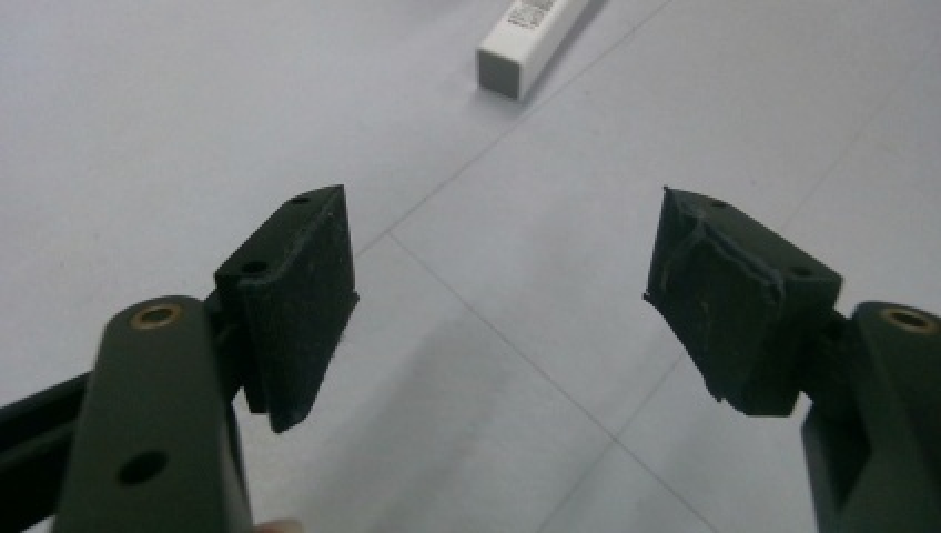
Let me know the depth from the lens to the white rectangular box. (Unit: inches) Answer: 6.7
